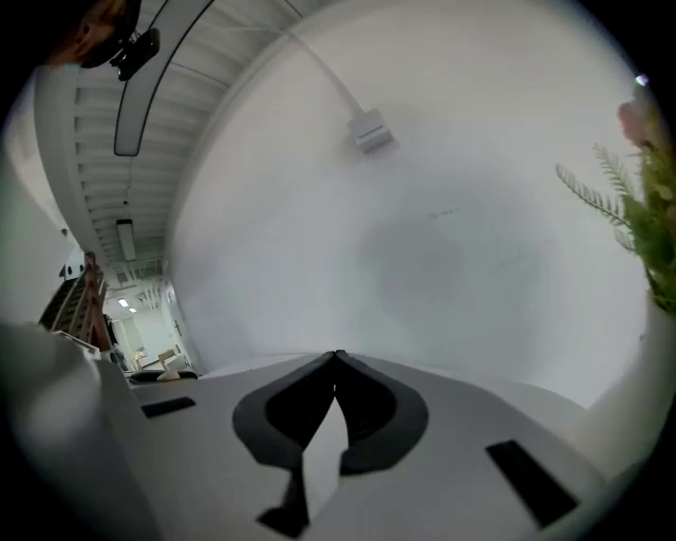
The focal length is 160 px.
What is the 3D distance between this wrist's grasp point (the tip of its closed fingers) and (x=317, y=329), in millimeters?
450

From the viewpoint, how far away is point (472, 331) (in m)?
0.305

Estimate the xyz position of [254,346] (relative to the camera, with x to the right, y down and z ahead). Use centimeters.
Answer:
(-46.7, 41.0, 77.6)

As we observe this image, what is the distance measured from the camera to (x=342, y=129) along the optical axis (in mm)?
365

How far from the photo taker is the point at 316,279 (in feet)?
1.622

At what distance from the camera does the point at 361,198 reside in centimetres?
38.6

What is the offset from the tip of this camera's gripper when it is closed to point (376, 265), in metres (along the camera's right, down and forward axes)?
(0.104, -0.069, 0.293)

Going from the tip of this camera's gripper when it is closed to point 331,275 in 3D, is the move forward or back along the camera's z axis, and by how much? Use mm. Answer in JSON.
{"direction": "forward", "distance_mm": 360}

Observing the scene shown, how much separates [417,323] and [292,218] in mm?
486

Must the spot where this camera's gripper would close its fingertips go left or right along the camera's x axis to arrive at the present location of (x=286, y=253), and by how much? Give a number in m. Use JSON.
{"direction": "left", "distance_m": 0.172}

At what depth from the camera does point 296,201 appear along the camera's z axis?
1.571ft

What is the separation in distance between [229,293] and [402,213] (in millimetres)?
926

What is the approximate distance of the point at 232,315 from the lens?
0.832m

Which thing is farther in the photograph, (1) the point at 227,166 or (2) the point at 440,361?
(1) the point at 227,166

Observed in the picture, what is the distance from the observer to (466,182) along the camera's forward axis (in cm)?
26.7

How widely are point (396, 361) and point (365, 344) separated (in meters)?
0.102

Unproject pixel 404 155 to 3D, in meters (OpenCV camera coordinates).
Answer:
(0.157, -0.279, 0.317)

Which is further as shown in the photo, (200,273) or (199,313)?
(199,313)

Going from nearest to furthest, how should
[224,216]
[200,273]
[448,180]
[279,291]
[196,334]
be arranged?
[448,180] < [279,291] < [224,216] < [200,273] < [196,334]

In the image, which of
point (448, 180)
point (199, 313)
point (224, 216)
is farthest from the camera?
point (199, 313)

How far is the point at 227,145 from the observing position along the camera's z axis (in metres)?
0.621

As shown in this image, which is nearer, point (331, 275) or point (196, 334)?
point (331, 275)

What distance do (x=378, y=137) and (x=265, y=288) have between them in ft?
2.105

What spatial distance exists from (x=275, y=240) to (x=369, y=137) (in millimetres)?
438

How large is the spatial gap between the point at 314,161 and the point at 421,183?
0.316 metres

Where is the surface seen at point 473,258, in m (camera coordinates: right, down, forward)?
(0.298, -0.030, 0.289)

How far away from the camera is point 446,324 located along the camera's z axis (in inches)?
13.23
